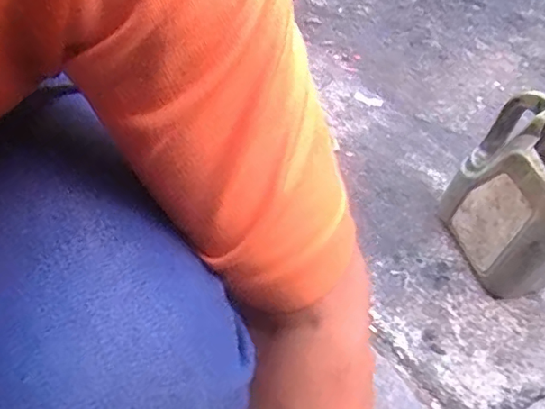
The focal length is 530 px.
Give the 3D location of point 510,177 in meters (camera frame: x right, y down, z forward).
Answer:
(0.247, -0.028, 0.544)

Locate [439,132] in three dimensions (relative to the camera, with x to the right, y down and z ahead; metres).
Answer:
(0.258, -0.111, 0.809)

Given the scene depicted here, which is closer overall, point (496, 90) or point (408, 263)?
point (408, 263)

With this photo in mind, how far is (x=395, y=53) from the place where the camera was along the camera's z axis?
0.95 meters

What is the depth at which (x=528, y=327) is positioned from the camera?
0.59 m

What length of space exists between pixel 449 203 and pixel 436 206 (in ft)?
0.09

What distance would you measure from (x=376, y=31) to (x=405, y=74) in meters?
0.14

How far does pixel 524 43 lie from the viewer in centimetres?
96.4

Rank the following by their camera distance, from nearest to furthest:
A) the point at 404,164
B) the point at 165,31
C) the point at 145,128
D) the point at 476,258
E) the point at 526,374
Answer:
the point at 165,31 → the point at 145,128 → the point at 526,374 → the point at 476,258 → the point at 404,164

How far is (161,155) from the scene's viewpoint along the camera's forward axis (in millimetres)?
202

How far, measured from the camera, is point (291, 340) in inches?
9.77

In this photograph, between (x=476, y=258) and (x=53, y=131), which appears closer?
(x=53, y=131)

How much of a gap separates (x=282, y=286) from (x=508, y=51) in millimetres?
891

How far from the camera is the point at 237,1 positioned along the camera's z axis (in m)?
0.17

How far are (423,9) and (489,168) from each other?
22.10 inches

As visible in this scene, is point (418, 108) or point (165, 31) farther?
point (418, 108)

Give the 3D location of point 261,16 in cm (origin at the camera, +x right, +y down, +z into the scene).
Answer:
(-0.4, -6.7, 18.6)

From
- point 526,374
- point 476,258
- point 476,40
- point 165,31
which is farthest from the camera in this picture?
point 476,40

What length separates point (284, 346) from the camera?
249mm

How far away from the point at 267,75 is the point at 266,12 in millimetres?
24

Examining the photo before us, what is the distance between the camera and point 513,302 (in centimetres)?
61.2

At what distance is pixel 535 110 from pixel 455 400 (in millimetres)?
306

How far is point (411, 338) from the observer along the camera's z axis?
0.57 m
